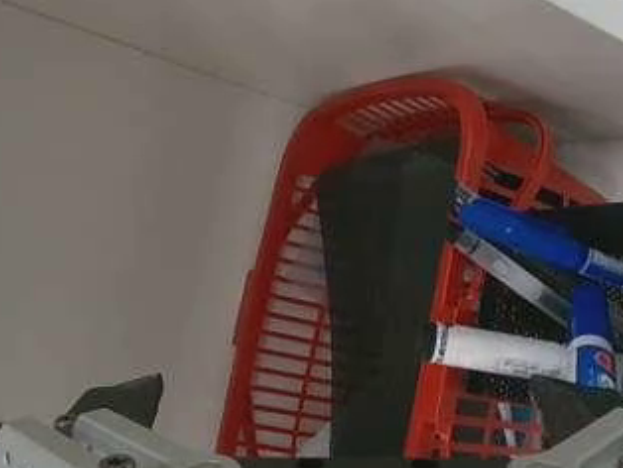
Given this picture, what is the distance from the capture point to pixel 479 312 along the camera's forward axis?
0.995ft

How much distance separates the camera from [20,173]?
402mm

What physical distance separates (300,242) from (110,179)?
4.72 inches

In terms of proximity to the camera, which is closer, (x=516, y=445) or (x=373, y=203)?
(x=516, y=445)

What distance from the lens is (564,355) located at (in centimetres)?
28.0

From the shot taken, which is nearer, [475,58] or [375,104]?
[475,58]

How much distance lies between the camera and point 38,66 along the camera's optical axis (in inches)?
15.93

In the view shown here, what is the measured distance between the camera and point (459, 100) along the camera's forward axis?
1.076 feet

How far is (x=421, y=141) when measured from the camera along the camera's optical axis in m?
0.414

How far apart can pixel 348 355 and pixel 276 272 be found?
0.221 feet

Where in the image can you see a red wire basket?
(370,229)

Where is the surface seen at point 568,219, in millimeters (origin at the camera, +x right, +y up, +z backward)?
(93, 6, -280)

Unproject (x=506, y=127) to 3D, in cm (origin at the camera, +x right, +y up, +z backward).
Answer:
(9.5, 5.2, -37.5)

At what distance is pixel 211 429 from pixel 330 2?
0.267 meters

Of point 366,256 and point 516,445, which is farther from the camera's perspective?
point 366,256

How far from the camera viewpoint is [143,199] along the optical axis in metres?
0.435

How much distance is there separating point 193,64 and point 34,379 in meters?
0.192

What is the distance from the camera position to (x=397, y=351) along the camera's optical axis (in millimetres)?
399
